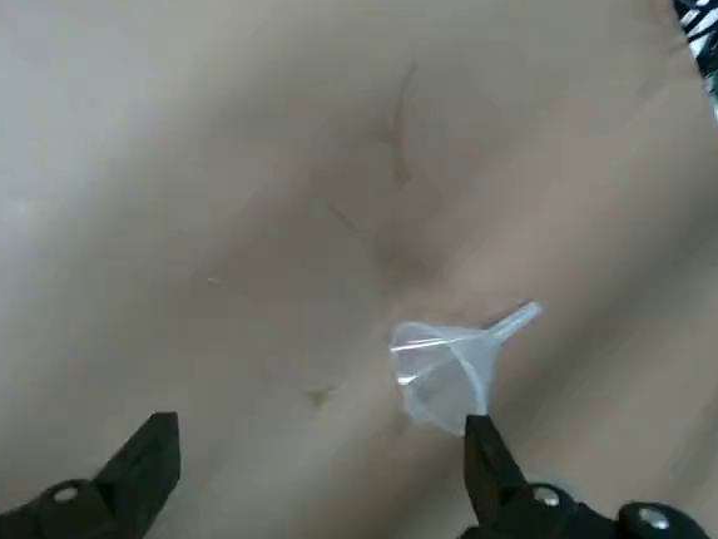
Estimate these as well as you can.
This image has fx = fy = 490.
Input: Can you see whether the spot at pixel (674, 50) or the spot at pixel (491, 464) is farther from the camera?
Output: the spot at pixel (674, 50)
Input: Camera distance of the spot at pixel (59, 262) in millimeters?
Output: 281 mm
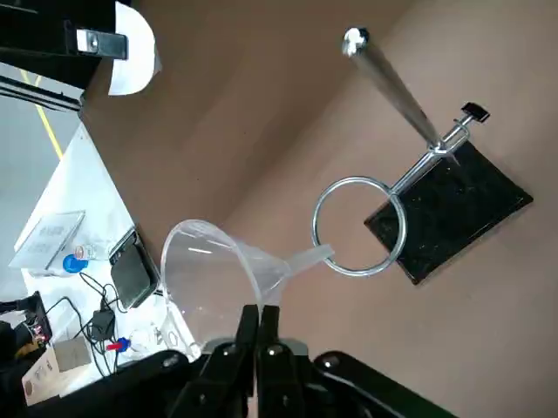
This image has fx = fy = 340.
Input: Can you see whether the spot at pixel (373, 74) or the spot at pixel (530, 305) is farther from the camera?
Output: the spot at pixel (530, 305)
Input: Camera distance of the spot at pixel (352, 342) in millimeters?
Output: 606 mm
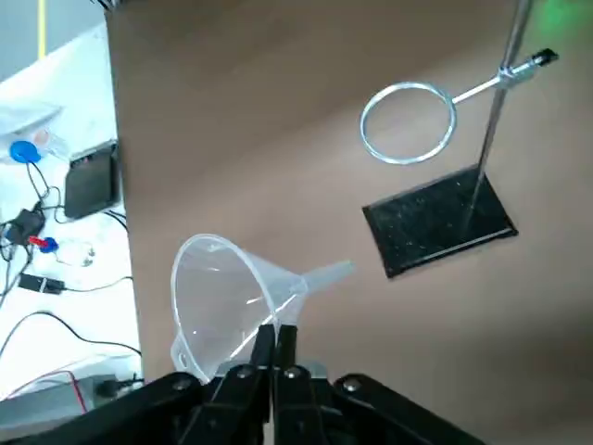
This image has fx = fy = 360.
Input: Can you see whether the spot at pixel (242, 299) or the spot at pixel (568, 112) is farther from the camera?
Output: the spot at pixel (568, 112)
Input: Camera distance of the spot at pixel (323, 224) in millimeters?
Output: 659 mm
